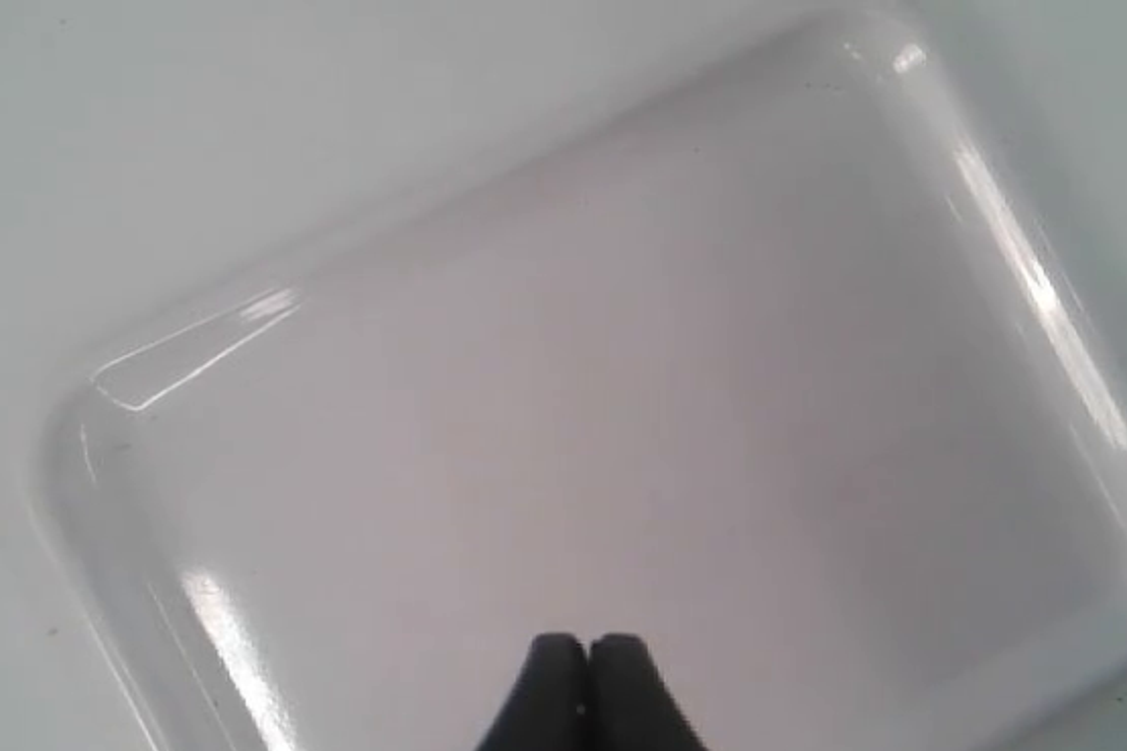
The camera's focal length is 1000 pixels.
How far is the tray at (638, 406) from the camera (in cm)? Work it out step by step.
Actual span ≈ 27.2 cm
Edges: (153, 726), (1086, 316)
Apparent span = √((1086 − 153)² + (726 − 316)²) = 1019 px
Distance from the camera = focal length × actual span / apparent span = 1000 × 27.2 / 1019 = 26.7 cm
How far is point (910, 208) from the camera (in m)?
0.276
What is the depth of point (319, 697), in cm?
26.4
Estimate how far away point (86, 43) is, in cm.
27.2
